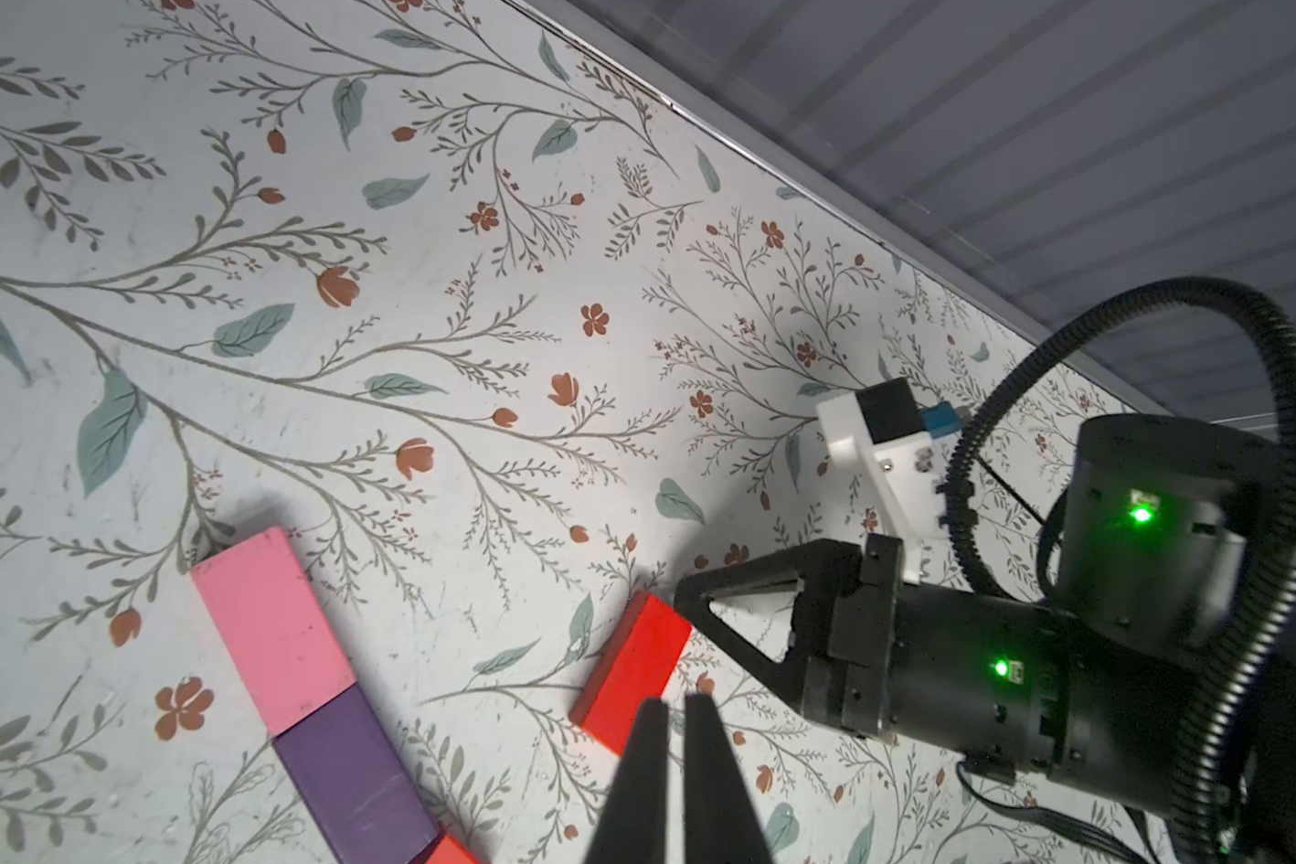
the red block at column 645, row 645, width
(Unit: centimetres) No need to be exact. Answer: 3 cm
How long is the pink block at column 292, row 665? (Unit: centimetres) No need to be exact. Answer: 6 cm
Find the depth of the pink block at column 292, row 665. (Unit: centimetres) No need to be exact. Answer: 21 cm
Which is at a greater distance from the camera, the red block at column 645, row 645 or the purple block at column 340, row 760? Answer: The red block
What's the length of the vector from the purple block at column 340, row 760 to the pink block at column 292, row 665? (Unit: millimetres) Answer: 35 mm
